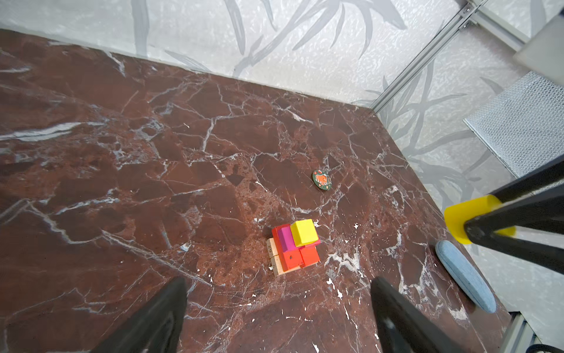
Moving straight along its axis, the tool tip reaches the level of the small round badge located at x=320, y=175 after 334 mm.
The left/right gap between the gripper fingers and the small round badge located at x=320, y=175 measures 93 mm to the right.
The axial distance from the jaws to the yellow cube located at x=304, y=234 is 151 mm.
